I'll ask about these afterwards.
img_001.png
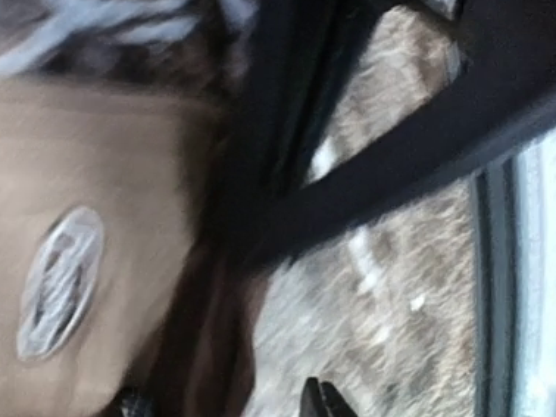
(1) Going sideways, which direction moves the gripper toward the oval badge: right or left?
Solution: left
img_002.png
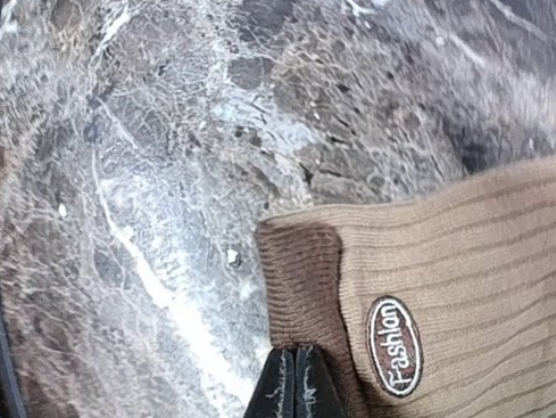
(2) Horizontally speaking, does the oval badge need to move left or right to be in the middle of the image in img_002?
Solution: left
